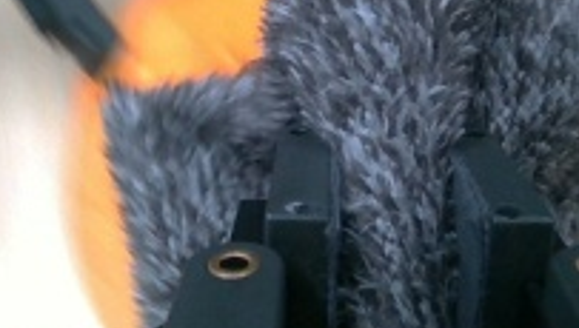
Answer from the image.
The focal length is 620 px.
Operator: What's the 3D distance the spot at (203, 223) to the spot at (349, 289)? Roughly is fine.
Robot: Around 1in.
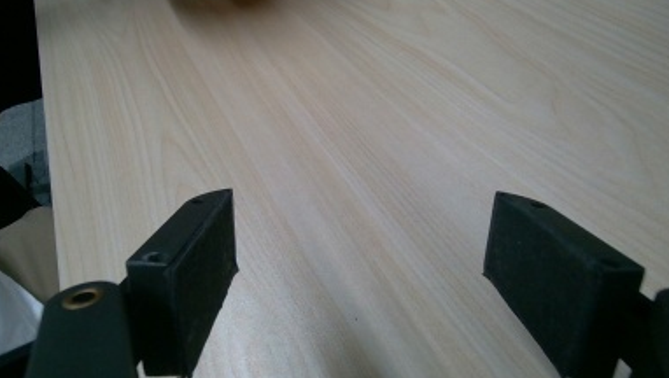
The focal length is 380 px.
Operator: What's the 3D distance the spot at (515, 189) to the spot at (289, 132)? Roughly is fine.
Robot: Around 4in.
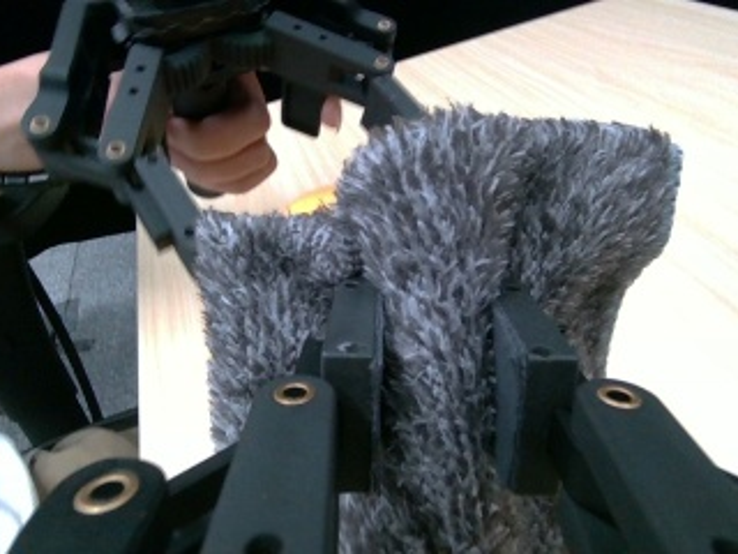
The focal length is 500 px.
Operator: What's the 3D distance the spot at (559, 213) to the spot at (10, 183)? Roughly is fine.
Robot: Around 12in.
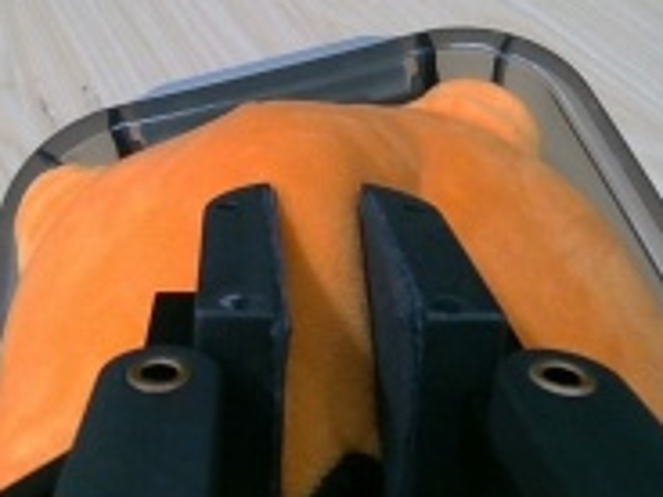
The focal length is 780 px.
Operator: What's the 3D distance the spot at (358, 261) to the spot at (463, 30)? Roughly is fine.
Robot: Around 6in.
